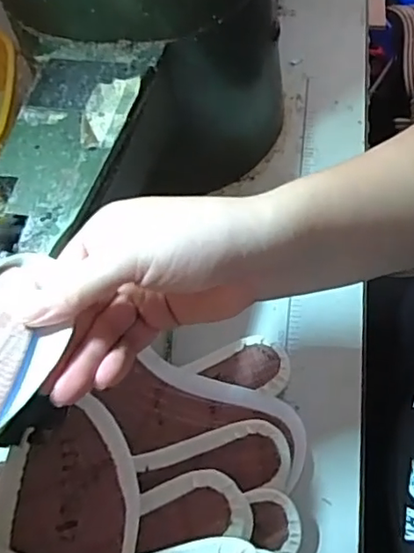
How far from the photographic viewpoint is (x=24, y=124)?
1.207 feet

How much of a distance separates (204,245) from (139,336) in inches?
2.85

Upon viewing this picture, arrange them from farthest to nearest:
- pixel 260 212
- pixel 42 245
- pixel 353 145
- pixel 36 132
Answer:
1. pixel 353 145
2. pixel 36 132
3. pixel 42 245
4. pixel 260 212

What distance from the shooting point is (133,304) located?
0.321 m

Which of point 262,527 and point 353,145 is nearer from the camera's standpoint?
point 262,527

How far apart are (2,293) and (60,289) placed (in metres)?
0.035

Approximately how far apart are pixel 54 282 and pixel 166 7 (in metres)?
0.194

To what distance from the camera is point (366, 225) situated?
0.989 feet

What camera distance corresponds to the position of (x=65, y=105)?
0.368 meters

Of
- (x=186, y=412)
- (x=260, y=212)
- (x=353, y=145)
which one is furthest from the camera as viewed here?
(x=353, y=145)

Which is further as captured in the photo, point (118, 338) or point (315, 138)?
point (315, 138)

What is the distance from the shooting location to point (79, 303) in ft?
0.938

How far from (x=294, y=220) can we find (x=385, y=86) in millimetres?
1049

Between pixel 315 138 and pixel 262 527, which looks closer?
pixel 262 527

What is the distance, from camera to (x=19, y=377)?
0.286 m

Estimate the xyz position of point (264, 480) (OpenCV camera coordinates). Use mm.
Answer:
(42, 135, 403)

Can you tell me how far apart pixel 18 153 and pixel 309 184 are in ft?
0.588

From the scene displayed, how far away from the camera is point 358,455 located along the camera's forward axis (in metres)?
0.431

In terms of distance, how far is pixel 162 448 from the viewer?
409mm

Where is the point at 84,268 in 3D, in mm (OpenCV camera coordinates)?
(-57, -6, 291)

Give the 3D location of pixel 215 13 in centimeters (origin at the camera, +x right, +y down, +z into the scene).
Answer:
(0.6, -18.7, 38.4)

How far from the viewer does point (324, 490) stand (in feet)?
1.391

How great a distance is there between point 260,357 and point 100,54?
257 millimetres
